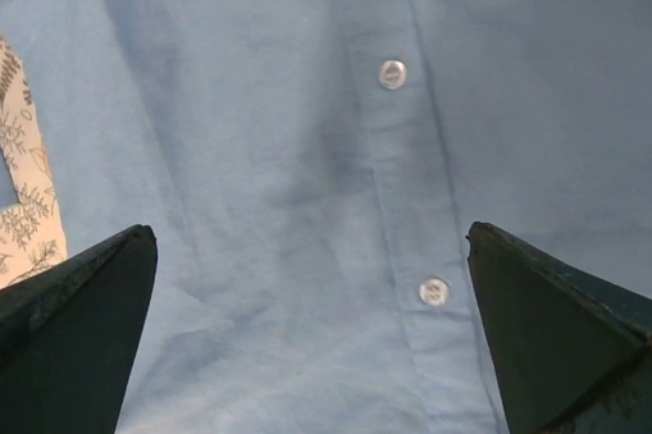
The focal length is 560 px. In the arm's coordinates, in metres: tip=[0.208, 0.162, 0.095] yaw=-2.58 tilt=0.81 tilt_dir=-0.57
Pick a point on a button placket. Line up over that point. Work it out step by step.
Button placket: pixel (393, 74)
Going straight down, the gripper lands at: (399, 181)
Gap right in the image ≈ -0.004 m
Gap up in the image ≈ 0.043 m
Image right, in the arm's axes = (cos(yaw), sin(yaw)) = (cos(-2.58), sin(-2.58)) = (-0.846, -0.533)
Image up, in the arm's axes = (-sin(yaw), cos(yaw)) = (0.533, -0.846)
Move = gap right × image right + gap up × image up = -0.004 × (-0.846, -0.533) + 0.043 × (0.533, -0.846) = (0.026, -0.034) m
New position = tip + move = (0.208, 0.162) + (0.026, -0.034) = (0.234, 0.128) m
Distance to move = √(0.026² + (-0.034)²) = 0.043 m
Lined up before the move (within 0.02 m)? 0.043 ≥ 0.02, so no
